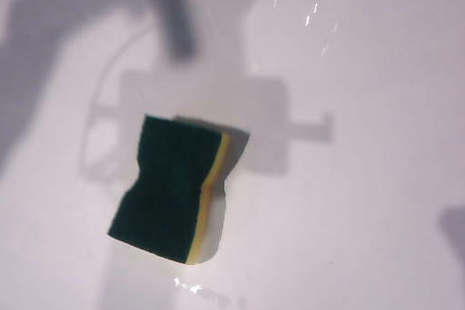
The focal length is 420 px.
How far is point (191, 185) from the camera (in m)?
0.30
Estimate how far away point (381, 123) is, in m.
0.29
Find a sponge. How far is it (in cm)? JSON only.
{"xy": [193, 151], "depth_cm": 30.9}
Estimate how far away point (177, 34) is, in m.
0.37
